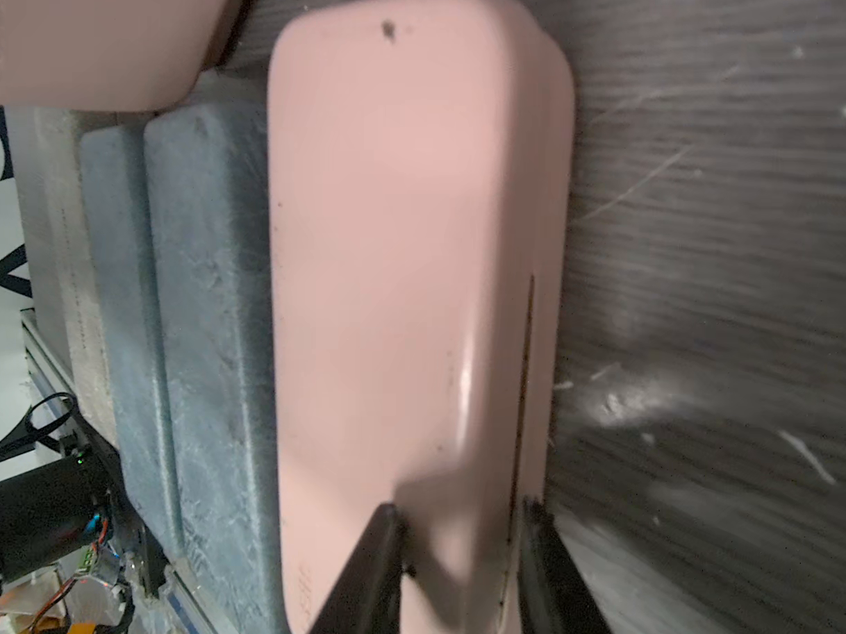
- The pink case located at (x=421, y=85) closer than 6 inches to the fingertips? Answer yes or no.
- yes
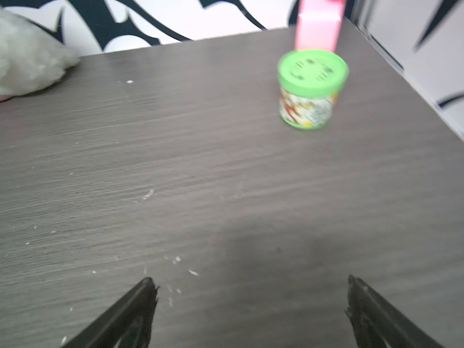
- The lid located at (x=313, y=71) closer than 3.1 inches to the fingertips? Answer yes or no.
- no
